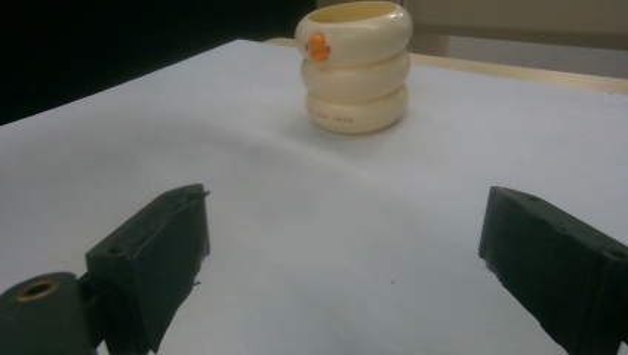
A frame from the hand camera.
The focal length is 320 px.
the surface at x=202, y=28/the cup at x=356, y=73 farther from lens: the surface at x=202, y=28
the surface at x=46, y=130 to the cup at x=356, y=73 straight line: 0.39 m
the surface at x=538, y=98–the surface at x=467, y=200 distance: 0.18 m
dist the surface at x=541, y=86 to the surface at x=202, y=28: 0.61 m
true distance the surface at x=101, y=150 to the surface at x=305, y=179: 0.24 m
